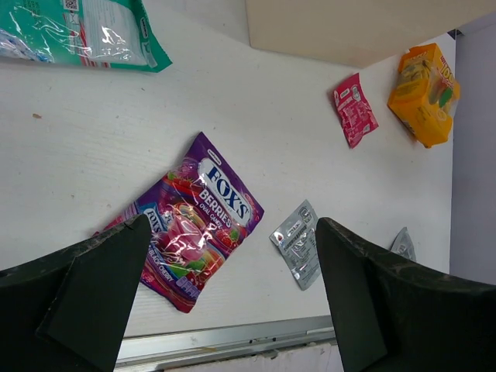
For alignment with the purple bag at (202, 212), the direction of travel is left.
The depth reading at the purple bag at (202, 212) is 33 cm.
